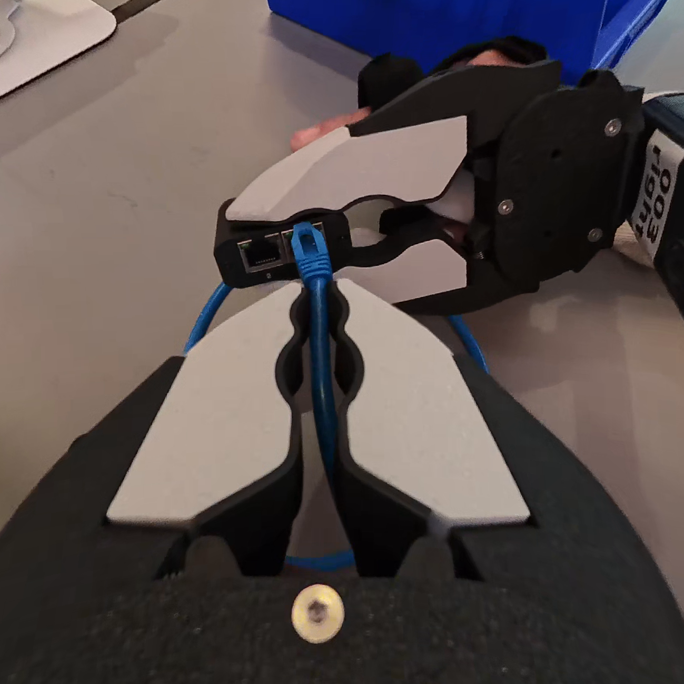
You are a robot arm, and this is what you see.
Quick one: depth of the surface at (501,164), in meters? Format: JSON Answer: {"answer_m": 0.150}
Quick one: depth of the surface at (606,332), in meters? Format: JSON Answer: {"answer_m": 0.243}
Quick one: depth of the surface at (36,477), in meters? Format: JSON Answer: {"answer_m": 0.211}
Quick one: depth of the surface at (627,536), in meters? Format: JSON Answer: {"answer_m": 0.064}
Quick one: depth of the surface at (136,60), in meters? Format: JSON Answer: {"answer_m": 0.343}
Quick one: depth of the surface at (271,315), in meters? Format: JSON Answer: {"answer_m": 0.107}
